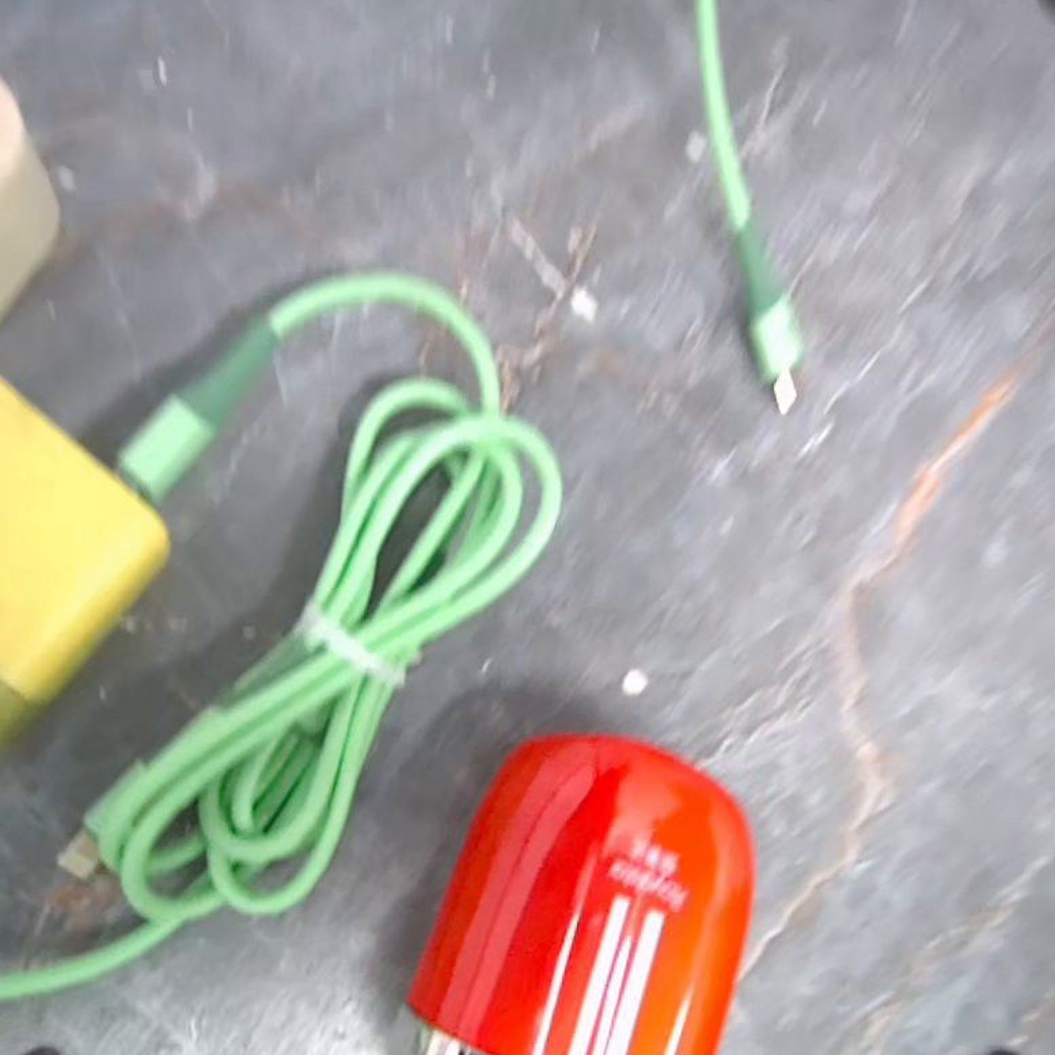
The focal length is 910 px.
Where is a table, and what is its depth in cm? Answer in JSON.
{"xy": [991, 591], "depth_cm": 22.7}
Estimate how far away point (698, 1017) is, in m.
0.16
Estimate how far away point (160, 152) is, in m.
0.17
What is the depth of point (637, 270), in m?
0.20
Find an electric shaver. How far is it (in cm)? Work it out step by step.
Position in the image: (579, 953)
Endpoints: (439, 913), (731, 1008)
Size in pixels = sqrt((731 - 439)^2 + (1008 - 913)^2) = 307 px
Physical size: about 5.4 cm
Depth = focal length * physical size / size in pixels = 910 * 5.4 / 307 = 16.0 cm
